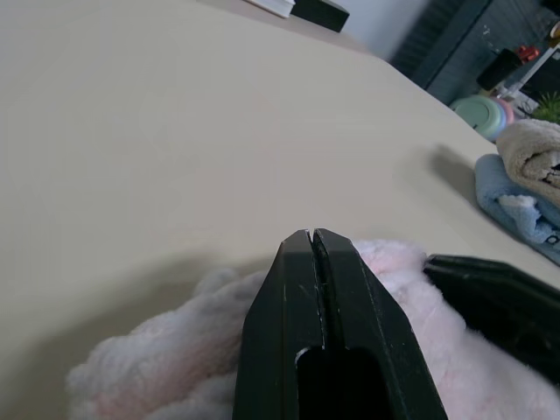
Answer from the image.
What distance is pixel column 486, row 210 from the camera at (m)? Around 0.303 m.
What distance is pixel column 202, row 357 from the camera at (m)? Around 0.073 m.
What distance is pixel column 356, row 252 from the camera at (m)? Around 0.082 m.
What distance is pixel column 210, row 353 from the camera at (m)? Around 0.074 m.
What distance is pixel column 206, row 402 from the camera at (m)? Around 0.066 m.
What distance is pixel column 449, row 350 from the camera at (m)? Around 0.104 m.
